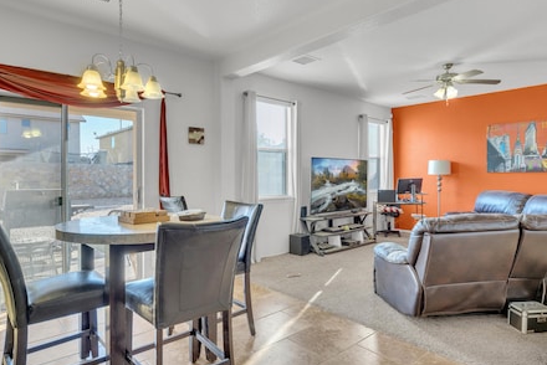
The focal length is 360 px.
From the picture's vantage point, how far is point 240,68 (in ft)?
13.7

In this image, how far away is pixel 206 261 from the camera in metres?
1.82

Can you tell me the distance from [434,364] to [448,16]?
291cm

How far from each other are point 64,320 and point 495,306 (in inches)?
143

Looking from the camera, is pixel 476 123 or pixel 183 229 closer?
pixel 183 229

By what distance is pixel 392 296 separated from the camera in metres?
3.25

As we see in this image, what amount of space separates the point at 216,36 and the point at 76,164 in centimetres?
194

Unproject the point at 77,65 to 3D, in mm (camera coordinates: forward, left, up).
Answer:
(3560, 1891, 1142)

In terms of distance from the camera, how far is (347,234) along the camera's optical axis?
5831 mm

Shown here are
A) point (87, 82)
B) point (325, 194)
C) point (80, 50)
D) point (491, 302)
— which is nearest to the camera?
point (87, 82)

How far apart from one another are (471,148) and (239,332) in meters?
5.45

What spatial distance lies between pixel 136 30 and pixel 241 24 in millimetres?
1085

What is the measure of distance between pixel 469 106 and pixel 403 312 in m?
4.70

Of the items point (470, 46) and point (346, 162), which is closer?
point (470, 46)

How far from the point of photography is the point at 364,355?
7.94ft

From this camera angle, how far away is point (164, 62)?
4.15 m

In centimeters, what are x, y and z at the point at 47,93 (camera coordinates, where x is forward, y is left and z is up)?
(323, 197, 78)

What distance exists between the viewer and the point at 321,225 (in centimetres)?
589

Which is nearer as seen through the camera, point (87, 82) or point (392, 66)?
point (87, 82)

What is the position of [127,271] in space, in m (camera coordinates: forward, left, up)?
(4.19, 1.66, -1.01)

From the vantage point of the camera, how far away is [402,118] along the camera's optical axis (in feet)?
24.0

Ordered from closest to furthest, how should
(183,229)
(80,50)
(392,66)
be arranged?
(183,229) → (80,50) → (392,66)

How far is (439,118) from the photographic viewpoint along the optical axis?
22.0ft
